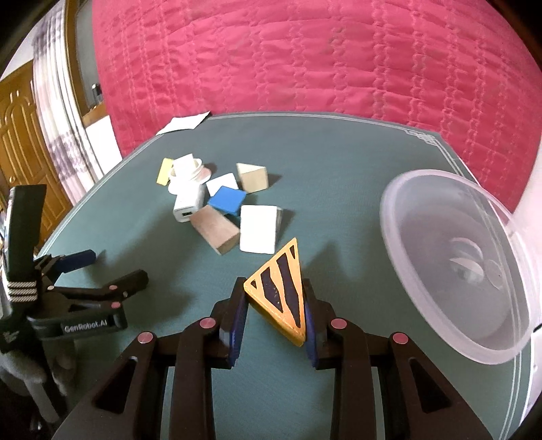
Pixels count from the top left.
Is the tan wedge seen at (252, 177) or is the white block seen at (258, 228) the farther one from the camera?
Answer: The tan wedge
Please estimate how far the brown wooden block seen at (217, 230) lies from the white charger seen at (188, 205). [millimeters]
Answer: 52 millimeters
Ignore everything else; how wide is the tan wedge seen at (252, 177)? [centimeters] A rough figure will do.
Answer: 3 centimeters
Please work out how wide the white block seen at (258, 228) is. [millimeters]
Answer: 35 millimeters
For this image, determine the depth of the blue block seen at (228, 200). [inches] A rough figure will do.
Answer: 8 inches
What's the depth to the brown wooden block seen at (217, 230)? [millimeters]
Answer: 190 millimeters
